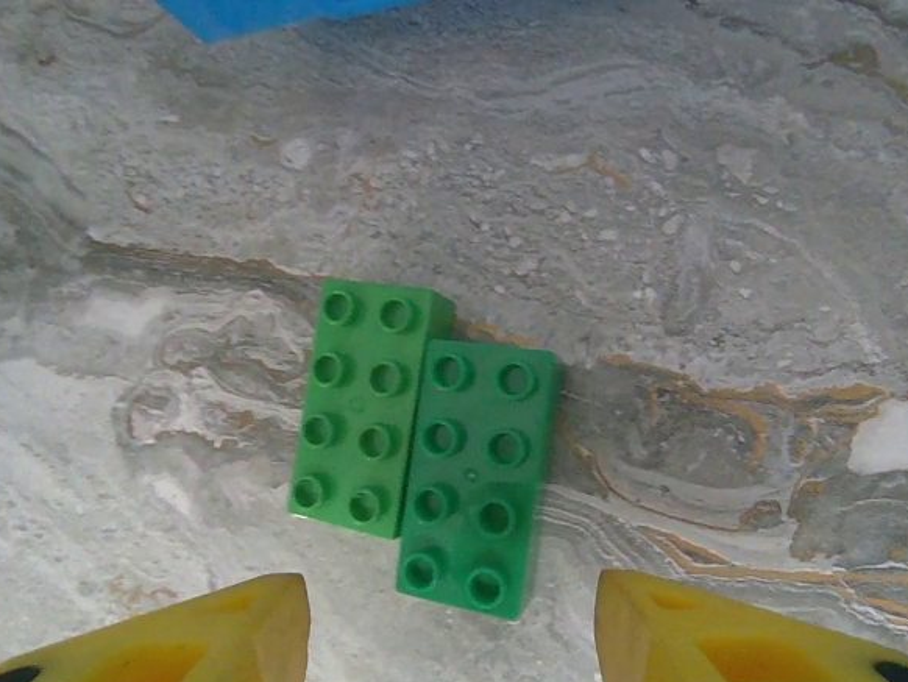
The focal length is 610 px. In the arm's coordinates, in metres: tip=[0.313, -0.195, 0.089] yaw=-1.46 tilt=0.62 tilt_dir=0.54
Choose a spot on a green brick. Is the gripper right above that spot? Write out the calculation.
Green brick: pixel (375, 334)
Where the gripper would land: (513, 549)
Gap right in the image ≈ -0.034 m
Gap up in the image ≈ 0.052 m
Image right, in the arm's axes = (cos(yaw), sin(yaw)) = (cos(-1.46), sin(-1.46)) = (0.111, -0.994)
Image up, in the arm's axes = (-sin(yaw), cos(yaw)) = (0.994, 0.111)
Move = gap right · image right + gap up · image up = -0.034 · (0.111, -0.994) + 0.052 · (0.994, 0.111) = (0.048, 0.040) m
New position = tip + move = (0.313, -0.195) + (0.048, 0.040) = (0.361, -0.155) m
Length of the move = √(0.048² + 0.040²) = 0.062 m
Lined up (within 0.02 m)? 0.062 ≥ 0.02, so no
